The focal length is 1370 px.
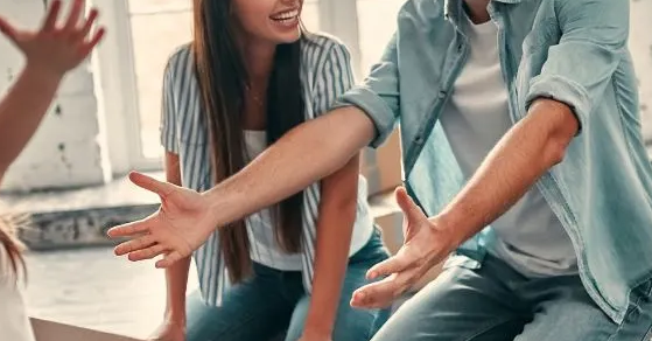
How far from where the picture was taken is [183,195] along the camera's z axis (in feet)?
6.42

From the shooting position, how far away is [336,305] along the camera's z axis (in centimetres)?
246

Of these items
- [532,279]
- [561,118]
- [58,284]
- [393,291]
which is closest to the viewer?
[393,291]

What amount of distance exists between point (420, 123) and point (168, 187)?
696 mm

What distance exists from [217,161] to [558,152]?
2.41 ft

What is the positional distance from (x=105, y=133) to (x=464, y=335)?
2282 millimetres

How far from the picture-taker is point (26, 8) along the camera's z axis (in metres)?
4.29

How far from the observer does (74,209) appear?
416 centimetres

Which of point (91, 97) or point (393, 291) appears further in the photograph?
point (91, 97)

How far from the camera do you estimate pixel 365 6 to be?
14.8 feet

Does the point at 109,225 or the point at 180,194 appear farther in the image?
the point at 109,225

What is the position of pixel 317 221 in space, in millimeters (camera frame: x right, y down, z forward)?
(-15, 92, 2484)

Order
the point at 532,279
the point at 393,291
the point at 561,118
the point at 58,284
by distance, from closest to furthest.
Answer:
the point at 393,291 → the point at 561,118 → the point at 532,279 → the point at 58,284

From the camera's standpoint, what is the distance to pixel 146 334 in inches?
118

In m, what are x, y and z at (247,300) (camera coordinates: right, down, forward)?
(-0.15, 0.26, 2.71)

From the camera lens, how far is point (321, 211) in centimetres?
246

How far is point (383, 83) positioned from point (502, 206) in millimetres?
556

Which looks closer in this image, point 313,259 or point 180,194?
point 180,194

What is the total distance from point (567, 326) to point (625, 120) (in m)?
0.39

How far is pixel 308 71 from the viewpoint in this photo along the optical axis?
253cm

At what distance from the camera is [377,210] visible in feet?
10.9

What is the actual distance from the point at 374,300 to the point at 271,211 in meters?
0.88

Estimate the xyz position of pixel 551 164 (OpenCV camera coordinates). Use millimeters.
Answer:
(336, -10, 2038)
